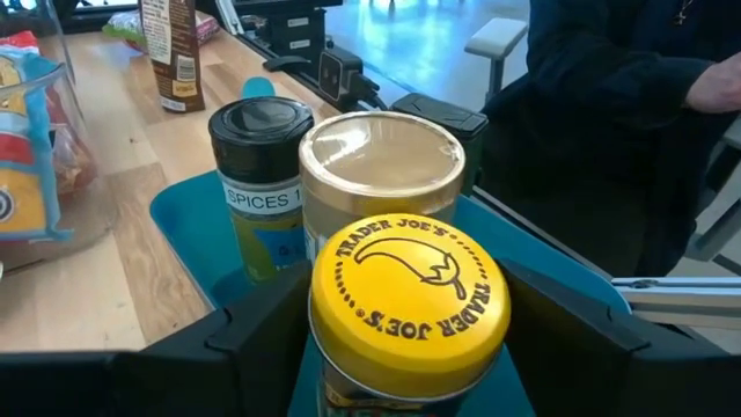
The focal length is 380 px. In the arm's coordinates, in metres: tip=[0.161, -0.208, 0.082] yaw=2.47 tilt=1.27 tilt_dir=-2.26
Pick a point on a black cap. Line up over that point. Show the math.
Black cap: pixel (261, 174)
Spot straight below the gripper: (407, 277)
Gap right in the image ≈ -0.056 m
Gap up in the image ≈ 0.055 m
Image right, in the arm's axes = (cos(yaw), sin(yaw)) = (cos(2.47), sin(2.47)) = (-0.783, 0.622)
Image up, in the arm's axes = (-sin(yaw), cos(yaw)) = (-0.622, -0.783)
Move = gap right * image right + gap up * image up = -0.056 * (-0.783, 0.622) + 0.055 * (-0.622, -0.783) = (0.010, -0.078) m
Target = tip + move = (0.161, -0.208) + (0.010, -0.078) = (0.171, -0.286) m
Length of the move = sqrt(0.010^2 + (-0.078)^2) = 0.079 m
Lined up already (within 0.02 m)? 0.079 >= 0.02, so no
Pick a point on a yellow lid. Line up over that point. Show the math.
Yellow lid: pixel (408, 302)
Spot straight below the gripper: (407, 277)
Gap right in the image ≈ -0.004 m
Gap up in the image ≈ -0.025 m
Image right, in the arm's axes = (cos(yaw), sin(yaw)) = (cos(2.47), sin(2.47)) = (-0.783, 0.622)
Image up, in the arm's axes = (-sin(yaw), cos(yaw)) = (-0.622, -0.783)
Move = gap right * image right + gap up * image up = -0.004 * (-0.783, 0.622) + (-0.025) * (-0.622, -0.783) = (0.019, 0.017) m
Target = tip + move = (0.161, -0.208) + (0.019, 0.017) = (0.180, -0.191) m
Length of the move = sqrt(0.019^2 + 0.017^2) = 0.025 m
Lined up already (within 0.02 m)? 0.025 >= 0.02, so no
